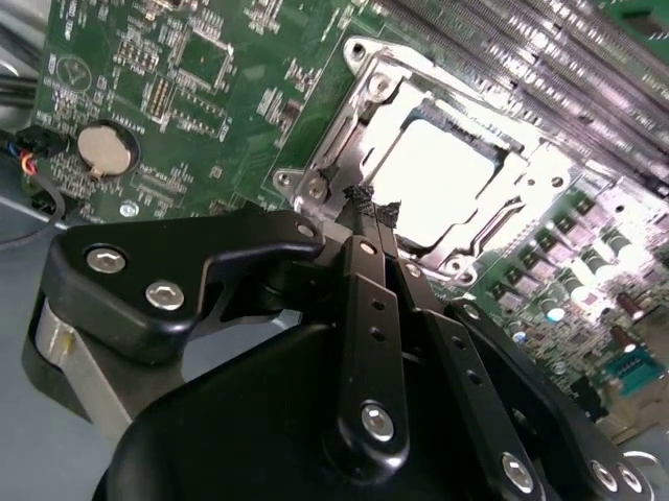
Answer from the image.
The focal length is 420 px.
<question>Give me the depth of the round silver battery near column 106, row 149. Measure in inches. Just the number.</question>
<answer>6.2</answer>
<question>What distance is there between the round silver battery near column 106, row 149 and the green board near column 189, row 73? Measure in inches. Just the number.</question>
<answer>1.8</answer>
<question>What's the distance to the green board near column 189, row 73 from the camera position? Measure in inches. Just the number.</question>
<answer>5.8</answer>
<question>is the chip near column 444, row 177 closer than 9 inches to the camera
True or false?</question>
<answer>True</answer>
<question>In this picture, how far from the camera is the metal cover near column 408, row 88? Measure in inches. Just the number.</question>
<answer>5.6</answer>
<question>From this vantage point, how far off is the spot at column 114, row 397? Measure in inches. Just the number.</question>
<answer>2.5</answer>
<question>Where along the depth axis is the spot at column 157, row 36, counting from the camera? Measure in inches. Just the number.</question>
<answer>5.6</answer>
